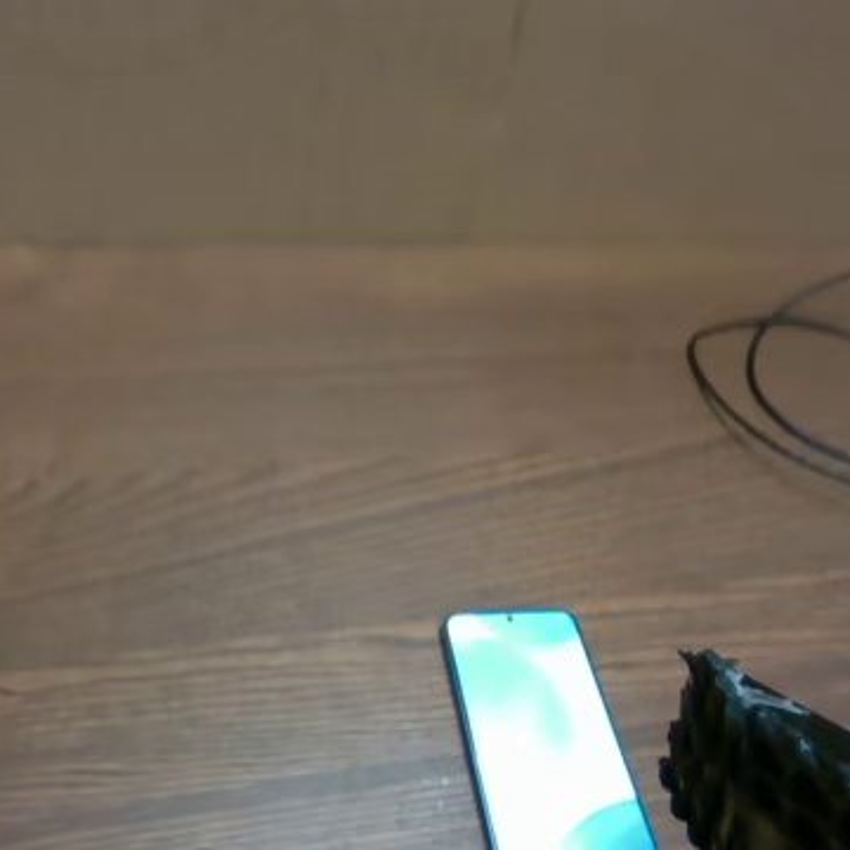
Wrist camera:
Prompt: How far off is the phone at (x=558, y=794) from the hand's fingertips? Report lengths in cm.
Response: 31.1

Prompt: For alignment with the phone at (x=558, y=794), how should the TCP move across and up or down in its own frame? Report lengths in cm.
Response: right 11.0; down 23.5

